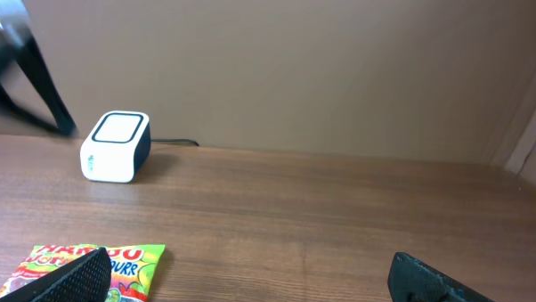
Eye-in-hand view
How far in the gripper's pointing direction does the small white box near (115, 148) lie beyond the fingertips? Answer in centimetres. About 36.0 cm, forward only.
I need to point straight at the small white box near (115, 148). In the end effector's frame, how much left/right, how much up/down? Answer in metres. You'd move 0.222 m to the left and 0.107 m down.
